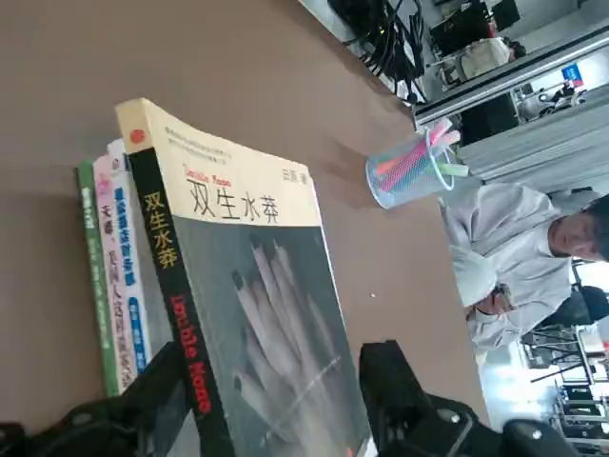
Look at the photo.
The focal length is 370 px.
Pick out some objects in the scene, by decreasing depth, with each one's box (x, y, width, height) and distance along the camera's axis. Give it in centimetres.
- black cable bundle: [328, 0, 96, 105], 63.8 cm
- pink marker: [381, 118, 71, 73], 50.2 cm
- clear plastic cup: [365, 130, 90, 79], 49.4 cm
- green book: [77, 161, 42, 235], 20.1 cm
- white book: [93, 155, 44, 238], 18.1 cm
- white book: [108, 139, 63, 234], 17.1 cm

